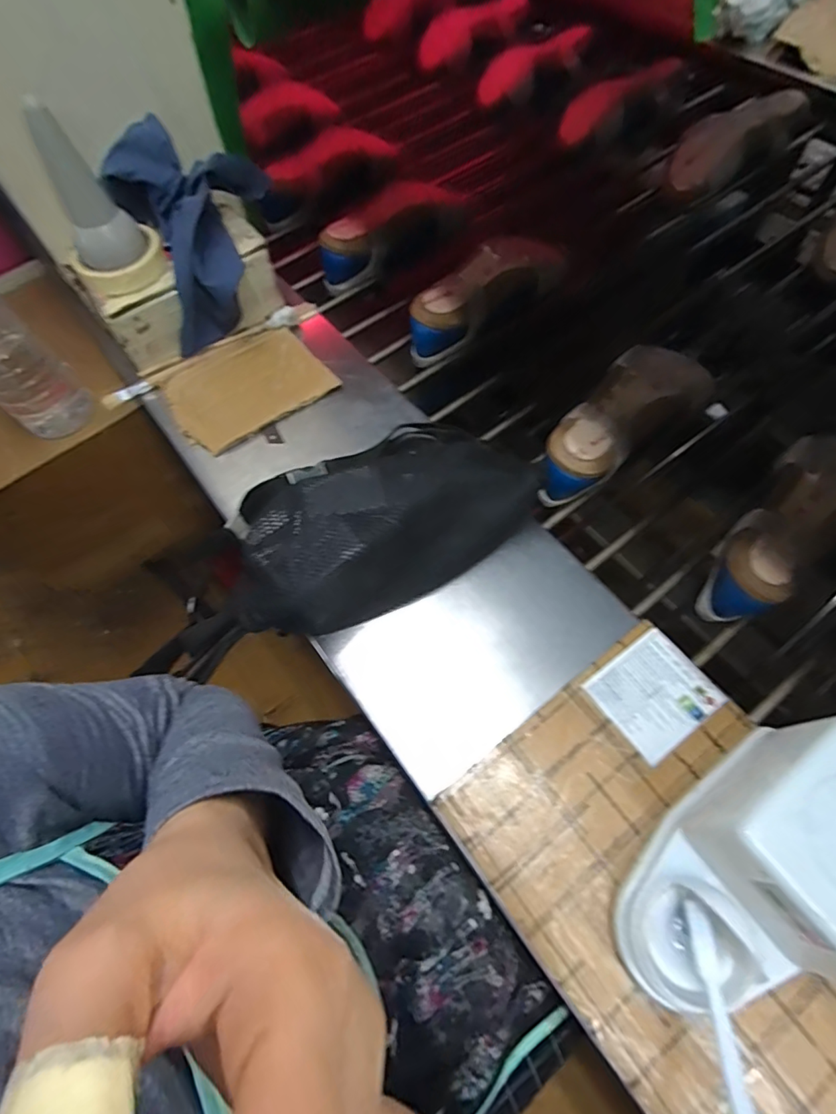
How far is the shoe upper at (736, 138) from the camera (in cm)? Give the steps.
Endpoints: (664, 183), (806, 95)
Physical size ≈ 25.6 cm
Size in pixels = √((806 - 664)² + (183 - 95)²) = 167 px
Focal length ≈ 510 px
Distance = focal length · physical size / size in pixels = 510 · 25.6 / 167 = 78.2 cm
